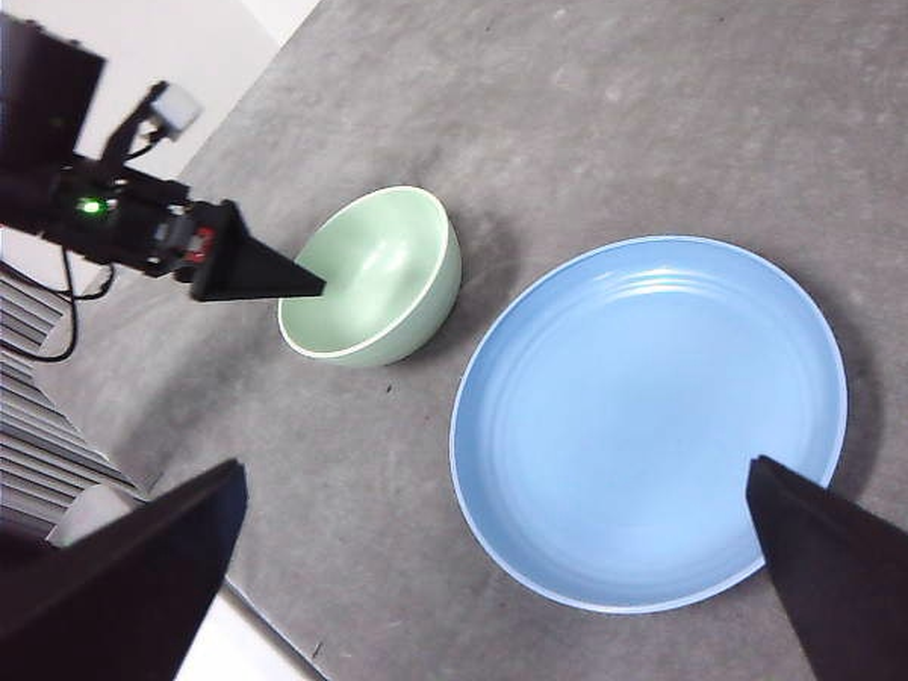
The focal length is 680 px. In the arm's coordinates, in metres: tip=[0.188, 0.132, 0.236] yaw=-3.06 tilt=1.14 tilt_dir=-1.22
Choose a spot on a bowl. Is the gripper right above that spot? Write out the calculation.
Bowl: at (373, 277)
Spot straight below the gripper: below the picture
Gap right in the picture: about -0.216 m
Gap up in the picture: about 0.301 m
Picture right, in the arm's axes = (cos(yaw), sin(yaw)) = (cos(-3.06), sin(-3.06)) = (-0.997, -0.082)
Picture up, in the arm's axes = (-sin(yaw), cos(yaw)) = (0.082, -0.997)
Move = gap right * picture right + gap up * picture up = -0.216 * (-0.997, -0.082) + 0.301 * (0.082, -0.997) = (0.240, -0.282) m
Target = tip + move = (0.188, 0.132) + (0.240, -0.282) = (0.428, -0.150) m
Distance to move = sqrt(0.240^2 + (-0.282)^2) = 0.370 m
Lined up (within 0.02 m)? 0.370 >= 0.02, so no
